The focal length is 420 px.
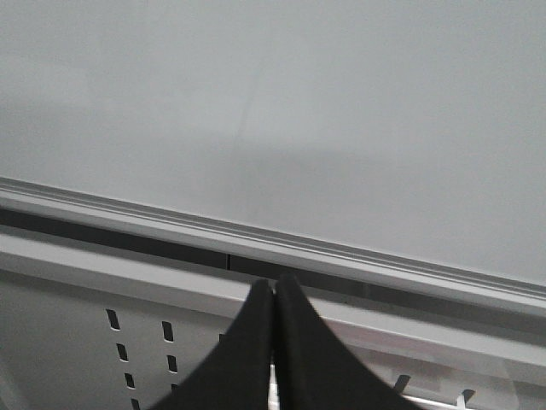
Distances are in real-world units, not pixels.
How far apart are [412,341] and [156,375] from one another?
0.218 meters

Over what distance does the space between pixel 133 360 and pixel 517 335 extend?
29.4cm

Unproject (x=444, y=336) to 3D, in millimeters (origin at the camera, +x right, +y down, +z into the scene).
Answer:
(111, 93, 280)

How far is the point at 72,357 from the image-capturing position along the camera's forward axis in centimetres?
36.6

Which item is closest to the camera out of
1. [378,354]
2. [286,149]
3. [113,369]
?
[286,149]

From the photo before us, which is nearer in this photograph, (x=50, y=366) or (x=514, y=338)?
(x=514, y=338)

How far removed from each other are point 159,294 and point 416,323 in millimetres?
176

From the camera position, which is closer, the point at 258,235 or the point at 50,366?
the point at 258,235

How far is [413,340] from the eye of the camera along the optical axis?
280 millimetres

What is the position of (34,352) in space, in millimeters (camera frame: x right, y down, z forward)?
(-216, 139, 377)

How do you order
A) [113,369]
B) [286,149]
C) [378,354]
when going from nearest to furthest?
[286,149], [378,354], [113,369]

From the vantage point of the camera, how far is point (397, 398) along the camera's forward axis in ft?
0.209

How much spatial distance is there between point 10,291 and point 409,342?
0.295m

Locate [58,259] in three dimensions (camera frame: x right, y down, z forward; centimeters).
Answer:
(-15.3, 4.4, 29.6)

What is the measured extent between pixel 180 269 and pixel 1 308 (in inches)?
6.59

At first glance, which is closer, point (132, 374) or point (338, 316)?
point (338, 316)

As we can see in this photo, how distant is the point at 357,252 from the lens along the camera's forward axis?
10.84 inches

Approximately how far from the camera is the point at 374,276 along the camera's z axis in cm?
27.5

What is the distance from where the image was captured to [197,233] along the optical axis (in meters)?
0.290

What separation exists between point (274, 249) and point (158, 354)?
0.147m

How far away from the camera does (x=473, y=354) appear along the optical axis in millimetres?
281

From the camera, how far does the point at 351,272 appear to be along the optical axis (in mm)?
275

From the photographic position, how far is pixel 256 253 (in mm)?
282
